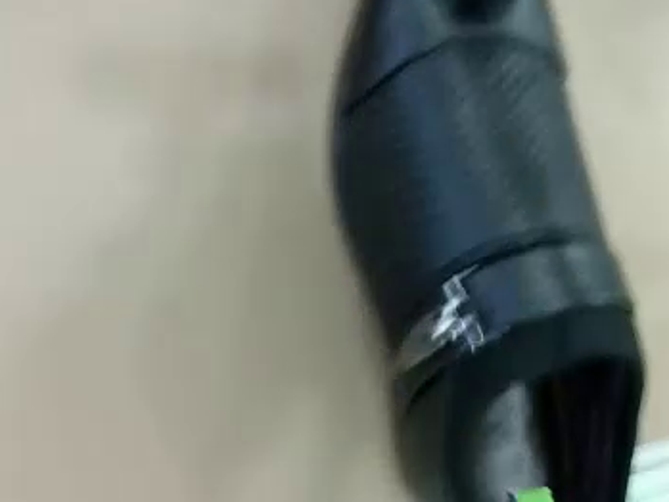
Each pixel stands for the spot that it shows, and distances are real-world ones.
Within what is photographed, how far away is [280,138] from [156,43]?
0.059 m

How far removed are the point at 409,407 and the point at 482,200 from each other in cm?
7.4

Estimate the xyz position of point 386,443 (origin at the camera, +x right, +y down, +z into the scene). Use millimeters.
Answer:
(23, 84, 296)

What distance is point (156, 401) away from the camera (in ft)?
0.870

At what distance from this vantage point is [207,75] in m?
0.248

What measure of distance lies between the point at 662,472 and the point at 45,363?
50.3 centimetres

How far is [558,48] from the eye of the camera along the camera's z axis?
242 millimetres

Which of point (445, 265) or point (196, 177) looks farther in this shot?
point (196, 177)

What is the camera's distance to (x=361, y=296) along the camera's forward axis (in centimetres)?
27.9

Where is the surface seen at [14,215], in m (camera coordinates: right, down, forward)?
(-0.117, -0.015, 0.238)

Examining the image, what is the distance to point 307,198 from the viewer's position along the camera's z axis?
0.267 meters

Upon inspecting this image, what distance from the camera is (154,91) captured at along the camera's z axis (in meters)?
0.244

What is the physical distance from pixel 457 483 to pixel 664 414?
0.596 feet

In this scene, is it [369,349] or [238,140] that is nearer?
[238,140]

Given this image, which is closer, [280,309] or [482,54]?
[482,54]

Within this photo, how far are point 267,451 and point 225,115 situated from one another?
0.452ft

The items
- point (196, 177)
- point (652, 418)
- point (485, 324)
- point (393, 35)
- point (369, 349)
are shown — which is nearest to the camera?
point (485, 324)

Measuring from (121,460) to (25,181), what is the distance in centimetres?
11.9

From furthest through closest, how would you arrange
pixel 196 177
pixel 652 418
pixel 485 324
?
pixel 652 418 > pixel 196 177 > pixel 485 324

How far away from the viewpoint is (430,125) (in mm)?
224

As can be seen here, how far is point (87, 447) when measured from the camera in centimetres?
26.1

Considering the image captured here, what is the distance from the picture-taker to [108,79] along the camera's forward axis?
0.239 m

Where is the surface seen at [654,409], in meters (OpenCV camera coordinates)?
(0.171, 0.080, 0.336)
